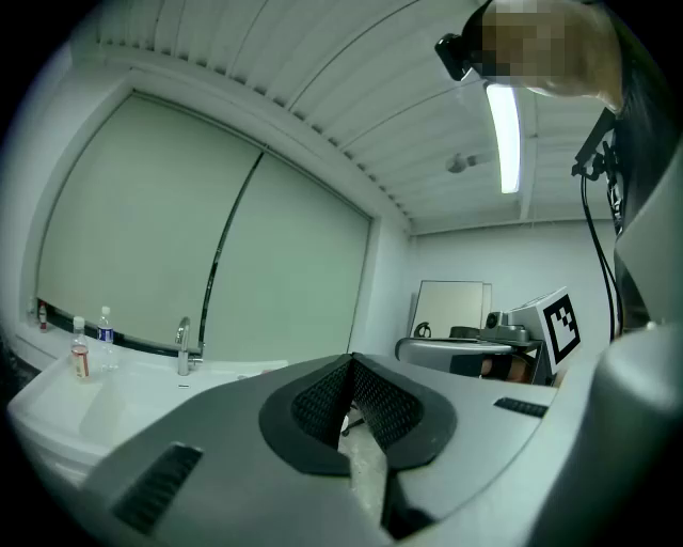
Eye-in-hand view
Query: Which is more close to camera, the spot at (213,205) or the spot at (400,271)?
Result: spot at (213,205)
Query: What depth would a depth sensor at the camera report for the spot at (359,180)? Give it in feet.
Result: 6.4
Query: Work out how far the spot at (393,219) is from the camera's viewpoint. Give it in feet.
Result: 8.3
